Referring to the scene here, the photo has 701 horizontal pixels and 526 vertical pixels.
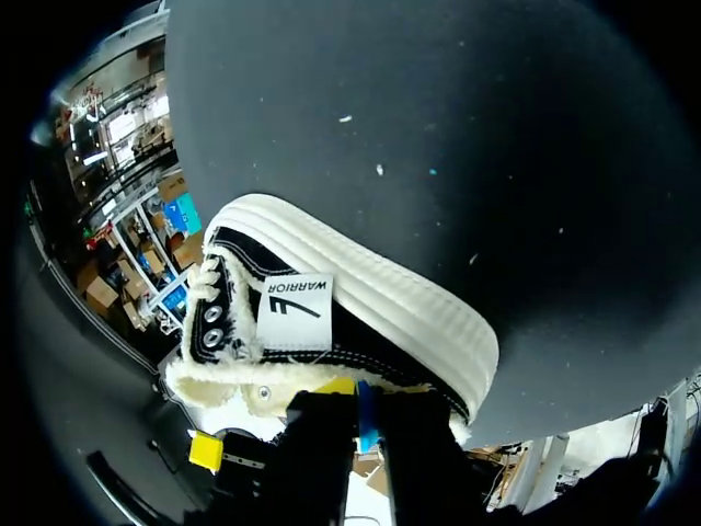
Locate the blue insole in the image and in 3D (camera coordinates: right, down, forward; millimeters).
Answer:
[365,420], at (0, 50, 71)

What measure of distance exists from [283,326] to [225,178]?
189 mm

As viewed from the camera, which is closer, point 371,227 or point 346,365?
point 346,365

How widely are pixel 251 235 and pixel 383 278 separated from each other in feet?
0.287

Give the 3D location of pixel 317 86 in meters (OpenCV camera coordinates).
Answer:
(-0.021, -0.084, 0.071)

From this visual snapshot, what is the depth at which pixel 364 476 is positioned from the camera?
1328 millimetres

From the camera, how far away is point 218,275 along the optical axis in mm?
127

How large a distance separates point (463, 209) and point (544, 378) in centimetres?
9.9

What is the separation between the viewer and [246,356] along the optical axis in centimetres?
8.4

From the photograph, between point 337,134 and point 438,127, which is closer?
point 438,127

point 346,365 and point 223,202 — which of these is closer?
point 346,365

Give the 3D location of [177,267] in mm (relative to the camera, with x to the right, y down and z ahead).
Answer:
(-2497, -163, 2317)

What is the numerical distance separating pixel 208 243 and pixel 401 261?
0.144 metres

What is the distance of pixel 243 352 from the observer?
0.280 ft

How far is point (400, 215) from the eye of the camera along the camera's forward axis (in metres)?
0.091

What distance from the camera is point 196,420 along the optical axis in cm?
249.1

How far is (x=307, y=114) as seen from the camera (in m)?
0.085

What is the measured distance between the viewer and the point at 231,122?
123mm
